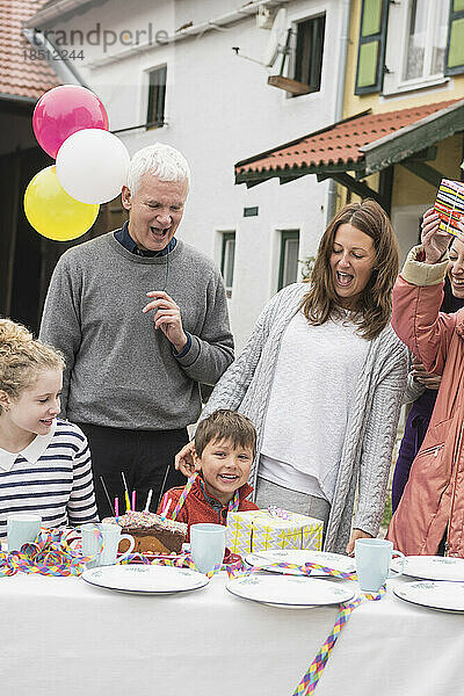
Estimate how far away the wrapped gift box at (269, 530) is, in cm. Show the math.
Edges: (227, 535), (323, 527)
Physical size ~ 21.0 cm
Size in the image = sqrt((323 - 227)**2 + (535 - 527)**2) = 96 px
Focal length ~ 990 px
Depth = focal length * physical size / size in the image = 990 * 21.0 / 96 = 216.6 cm
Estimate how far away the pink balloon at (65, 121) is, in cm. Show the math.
Edges: (34, 136), (100, 101)
Physical size ~ 27.4 cm
Size in the image = sqrt((100 - 34)**2 + (136 - 101)**2) = 75 px
Depth = focal length * physical size / size in the image = 990 * 27.4 / 75 = 361.7 cm
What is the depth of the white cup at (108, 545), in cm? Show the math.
Edges: (80, 545), (134, 545)
Physical size ~ 10.8 cm
Size in the image = 134 - 80 = 54 px
Depth = focal length * physical size / size in the image = 990 * 10.8 / 54 = 198.0 cm
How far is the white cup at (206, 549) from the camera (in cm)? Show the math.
Edges: (206, 523), (206, 574)
Physical size ~ 10.1 cm
Size in the image = 574 - 523 = 51 px
Depth = focal length * physical size / size in the image = 990 * 10.1 / 51 = 196.1 cm
